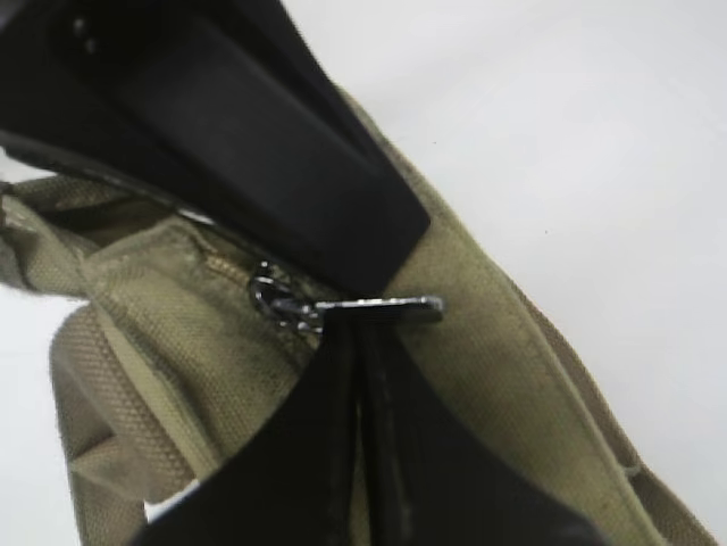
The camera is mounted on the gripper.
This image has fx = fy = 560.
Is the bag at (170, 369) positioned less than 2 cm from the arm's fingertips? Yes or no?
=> No.
